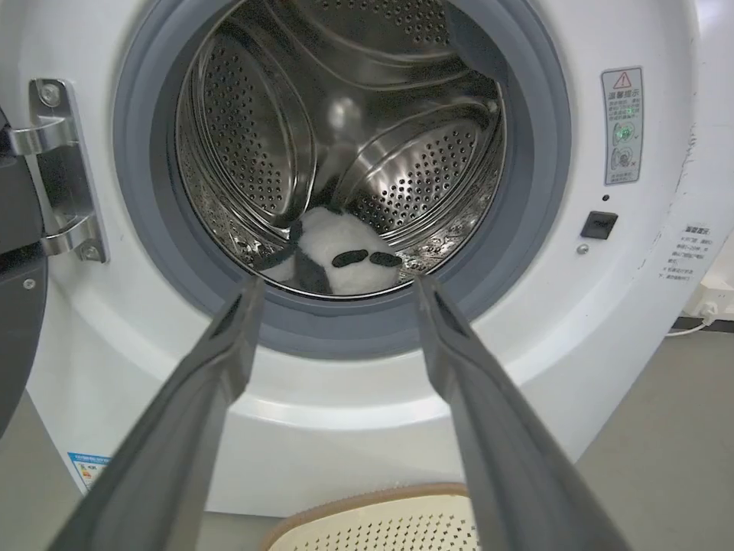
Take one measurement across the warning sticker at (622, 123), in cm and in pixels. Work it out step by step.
True size ≈ 8.2 cm
Endpoints: (621, 69), (625, 183)
Size in pixels = √((625 - 621)² + (183 - 69)²) = 114 px
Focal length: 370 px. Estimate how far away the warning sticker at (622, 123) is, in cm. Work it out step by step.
Depth = focal length × true size / size in pixels = 370 × 8.2 / 114 = 26.6 cm
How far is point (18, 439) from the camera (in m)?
0.57
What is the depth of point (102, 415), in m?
0.40
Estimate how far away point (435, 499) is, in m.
0.43
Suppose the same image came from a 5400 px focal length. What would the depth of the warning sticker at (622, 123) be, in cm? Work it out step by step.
Depth = focal length × true size / size in pixels = 5400 × 8.2 / 114 = 388.4 cm
